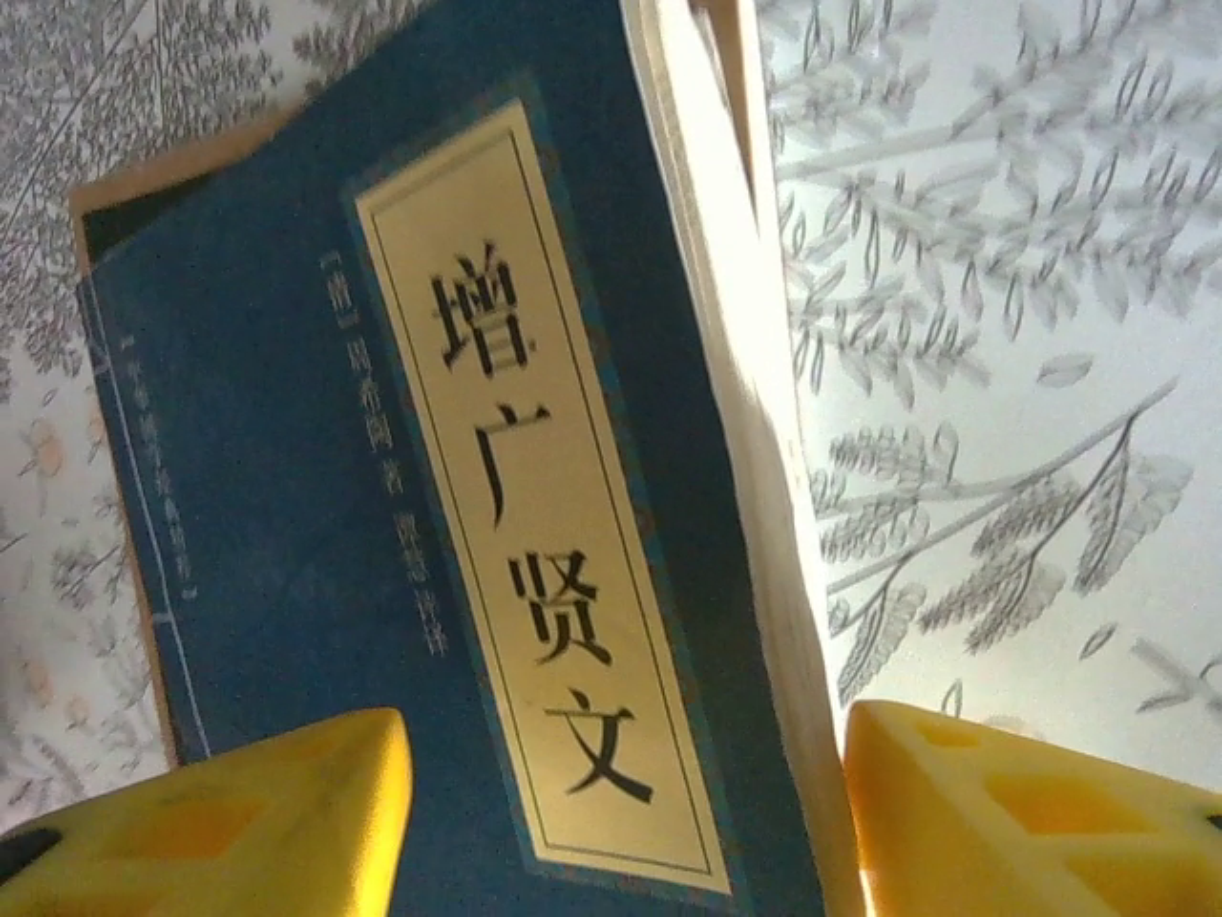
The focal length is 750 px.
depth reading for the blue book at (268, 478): 11.6 cm.
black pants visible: No.
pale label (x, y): (526, 497)
